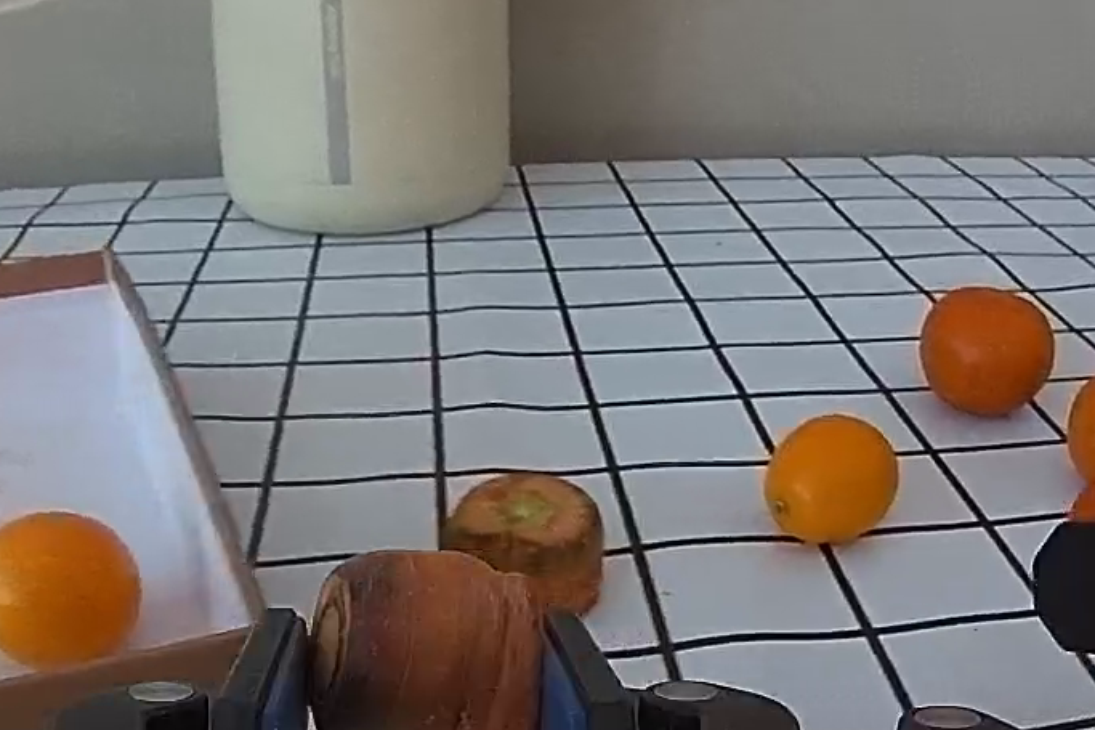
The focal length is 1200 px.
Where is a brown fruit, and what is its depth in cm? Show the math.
Position in the image: (533, 528)
Opposite edges: (470, 491), (602, 573)
Apparent span = sqrt((602 - 470)^2 + (573 - 491)^2) = 155 px
Real span: about 3.5 cm
Distance from the camera = focal length * real span / apparent span = 1200 * 3.5 / 155 = 27.1 cm
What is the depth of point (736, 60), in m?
0.62
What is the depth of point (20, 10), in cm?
61.1
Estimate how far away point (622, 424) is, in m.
0.35
